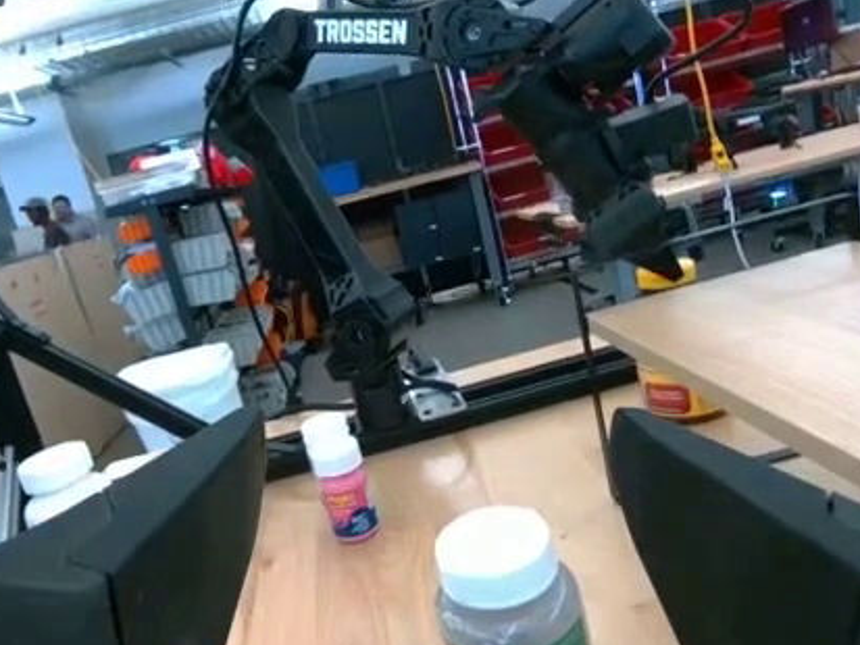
The width of the white cap at column 496, row 556 is five centimetres.
The direct distance between the white bottle at column 61, row 481 and the white cap at column 496, row 556 works out to thirty-six centimetres.
Comparing the pink bottle at column 330, row 440 and the white cap at column 496, row 556, the smaller distance from the camera belongs to the white cap.
Judging by eye, the white bottle at column 61, row 481 is forty-nine centimetres from the camera.
